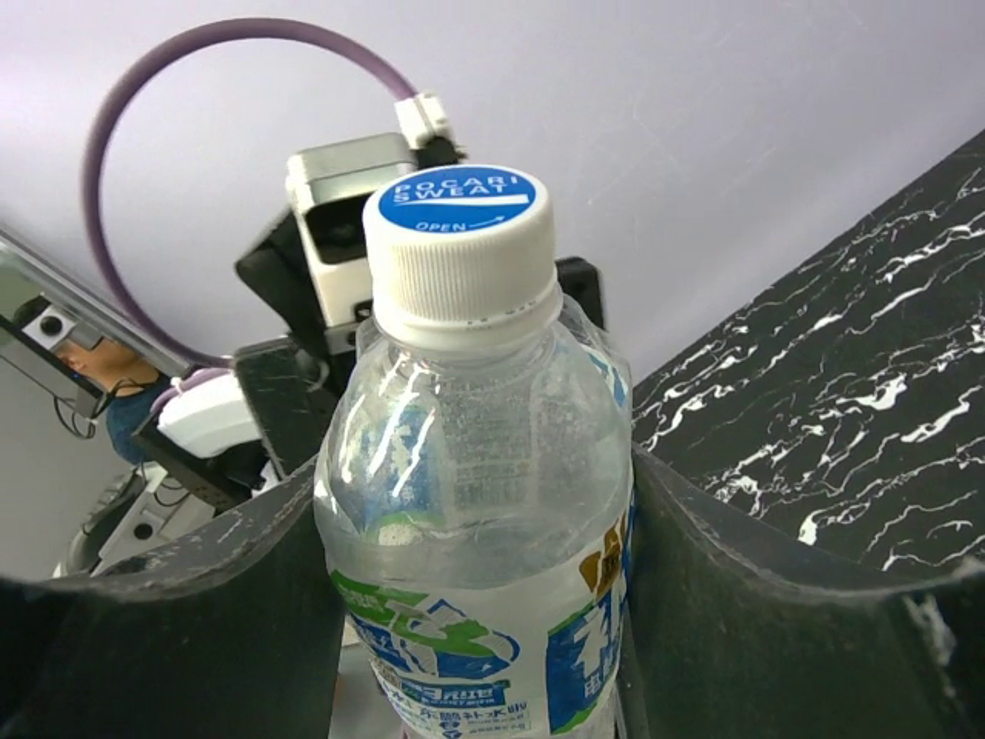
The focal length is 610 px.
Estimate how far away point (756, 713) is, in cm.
7.1
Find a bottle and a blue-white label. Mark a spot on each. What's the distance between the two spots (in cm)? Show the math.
Bottle: pixel (473, 478), depth: about 9.5 cm
Blue-white label: pixel (464, 199), depth: about 9.0 cm
Offset across the image: about 4.2 cm
Depth offset = 9.5 - 9.0 = 0.5 cm
Straight-line distance = sqrt(offset across the image^2 + depth offset^2) = sqrt(4.2^2 + 0.5^2) = 4.2 cm
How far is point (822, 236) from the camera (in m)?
0.70
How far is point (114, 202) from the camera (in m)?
0.70
